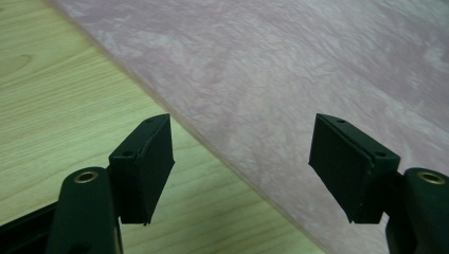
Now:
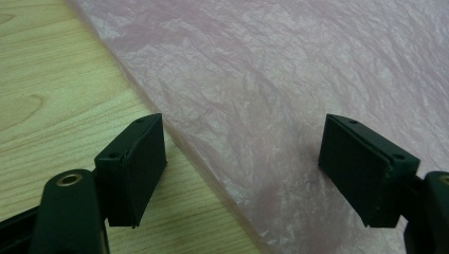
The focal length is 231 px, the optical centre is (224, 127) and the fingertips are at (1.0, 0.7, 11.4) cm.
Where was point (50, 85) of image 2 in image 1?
[34, 48]
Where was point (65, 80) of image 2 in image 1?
[46, 45]
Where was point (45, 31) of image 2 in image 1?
[28, 16]
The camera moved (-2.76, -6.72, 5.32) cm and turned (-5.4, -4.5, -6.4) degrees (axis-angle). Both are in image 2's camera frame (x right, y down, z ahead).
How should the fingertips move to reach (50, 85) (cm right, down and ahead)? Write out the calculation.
Same point in image 1: (34, 48)
Lens distortion: small
Corrected for the turn = (34, 48) rotated by (5.4, 4.5, 6.4) degrees = (67, 9)
Disparity in y = 9 - 85 = -76 px
Pixels from centre = 9 - 127 = -118 px
Depth = (focal length * move down - pixels from centre * move ahead) / disparity = (231 * (-6.72) - (-118) * 5.32) / (-76) = (-1552.32 - (-627.76)) / (-76) = -924.56 / (-76) = 12.2 cm
Right of the camera ≈ -9.4 cm
Down from the camera ≈ -2.2 cm
Offset = (right, down, depth) - fingertips = (-9.4, -2.2, 12.2) - (1.0, 0.7, 11.4) = (-10.4, -2.9, 0.8) cm
Between the fingers? no
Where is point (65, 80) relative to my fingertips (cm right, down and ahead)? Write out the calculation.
Same point in image 1: (46, 45)
Lens distortion: small
Corrected for the turn = (46, 45) rotated by (5.4, 4.5, 6.4) degrees = (78, 6)
Disparity in y = 6 - 80 = -74 px
Pixels from centre = 6 - 127 = -121 px
Depth = (focal length * move down - pixels from centre * move ahead) / disparity = (231 * (-6.72) - (-121) * 5.32) / (-74) = (-1552.32 - (-643.72)) / (-74) = -908.6 / (-74) = 12.3 cm
Right of the camera = (x - centre x) * depth / focal length = (65 - 224) * 12.3 / 231 = -8.5 cm
Down from the camera = (y - centre y) * depth / focal length = (80 - 127) * 12.3 / 231 = -2.5 cm
Offset = (right, down, depth) - fingertips = (-8.5, -2.5, 12.3) - (1.0, 0.7, 11.4) = (-9.5, -3.2, 0.9) cm
Between the fingers? no
